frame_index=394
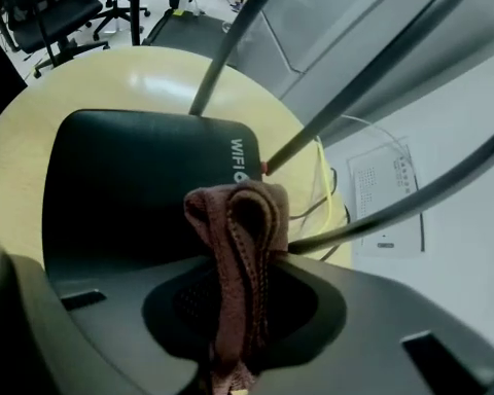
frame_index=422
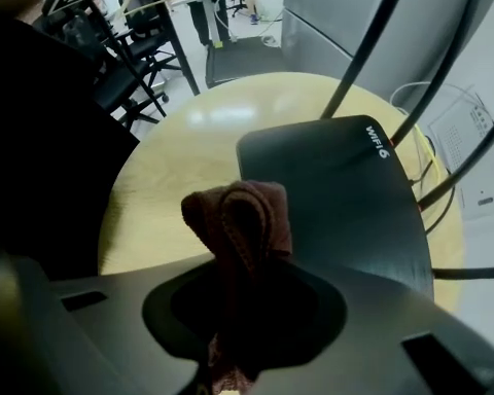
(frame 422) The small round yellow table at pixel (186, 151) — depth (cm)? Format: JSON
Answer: {"answer_cm": 20.7}
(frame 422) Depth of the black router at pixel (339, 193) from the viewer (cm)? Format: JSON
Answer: {"answer_cm": 13.1}
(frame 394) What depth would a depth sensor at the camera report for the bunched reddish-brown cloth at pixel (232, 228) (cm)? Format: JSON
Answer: {"answer_cm": 8.7}
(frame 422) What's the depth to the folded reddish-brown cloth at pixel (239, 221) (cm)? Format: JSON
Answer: {"answer_cm": 9.2}
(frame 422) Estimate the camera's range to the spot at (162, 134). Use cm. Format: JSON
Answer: {"answer_cm": 21.9}
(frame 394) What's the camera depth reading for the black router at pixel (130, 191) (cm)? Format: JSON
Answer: {"answer_cm": 10.4}
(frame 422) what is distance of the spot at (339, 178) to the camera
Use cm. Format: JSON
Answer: {"answer_cm": 13.3}
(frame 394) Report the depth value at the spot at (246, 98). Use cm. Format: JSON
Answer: {"answer_cm": 20.2}
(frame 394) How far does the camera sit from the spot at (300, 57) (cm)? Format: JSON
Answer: {"answer_cm": 27.3}
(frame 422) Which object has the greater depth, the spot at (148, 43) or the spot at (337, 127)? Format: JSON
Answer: {"answer": "spot at (148, 43)"}
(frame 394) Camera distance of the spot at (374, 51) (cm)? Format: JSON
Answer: {"answer_cm": 21.7}
